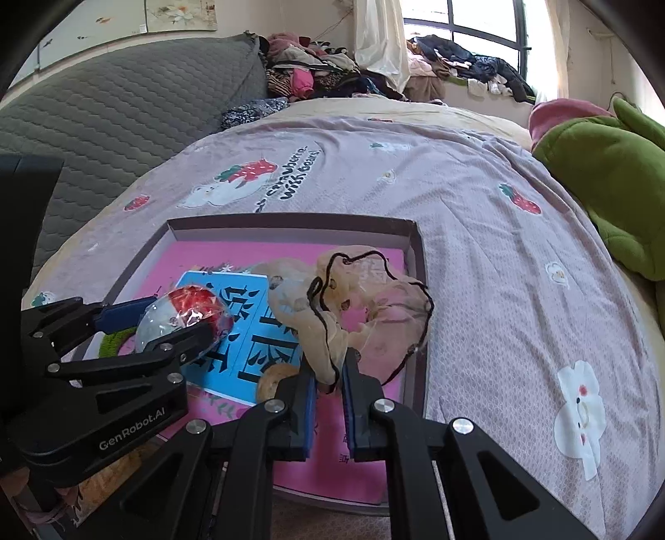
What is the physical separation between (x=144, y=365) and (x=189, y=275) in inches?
6.92

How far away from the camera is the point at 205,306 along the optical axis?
156mm

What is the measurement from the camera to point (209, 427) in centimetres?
6.4

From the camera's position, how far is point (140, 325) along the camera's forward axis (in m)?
0.133

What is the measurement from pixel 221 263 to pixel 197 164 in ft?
1.342

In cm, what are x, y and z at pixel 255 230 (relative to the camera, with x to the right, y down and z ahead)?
(-8.0, -6.4, 26.0)

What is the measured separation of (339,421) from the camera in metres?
0.140

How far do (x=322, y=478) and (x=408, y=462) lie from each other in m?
0.097

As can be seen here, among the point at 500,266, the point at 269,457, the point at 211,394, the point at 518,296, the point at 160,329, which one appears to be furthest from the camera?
the point at 500,266

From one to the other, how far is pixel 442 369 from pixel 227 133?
89.6cm

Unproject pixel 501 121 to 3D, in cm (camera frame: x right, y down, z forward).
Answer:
(80.5, -79.6, 80.0)

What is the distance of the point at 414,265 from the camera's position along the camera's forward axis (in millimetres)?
203

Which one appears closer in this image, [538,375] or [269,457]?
[269,457]

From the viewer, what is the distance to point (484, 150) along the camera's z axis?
0.408 m

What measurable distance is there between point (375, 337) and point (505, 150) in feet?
1.784

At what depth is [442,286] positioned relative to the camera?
203mm

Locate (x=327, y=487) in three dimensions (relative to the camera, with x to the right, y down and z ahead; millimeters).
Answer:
(-1, 112, 114)

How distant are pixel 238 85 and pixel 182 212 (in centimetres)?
115.1

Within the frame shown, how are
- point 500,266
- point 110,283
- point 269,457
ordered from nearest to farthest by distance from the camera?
1. point 269,457
2. point 500,266
3. point 110,283

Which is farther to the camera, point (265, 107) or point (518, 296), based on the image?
point (265, 107)

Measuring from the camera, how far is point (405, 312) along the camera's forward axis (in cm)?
13.8

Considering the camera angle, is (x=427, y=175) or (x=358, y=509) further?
(x=427, y=175)

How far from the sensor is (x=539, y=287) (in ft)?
0.612
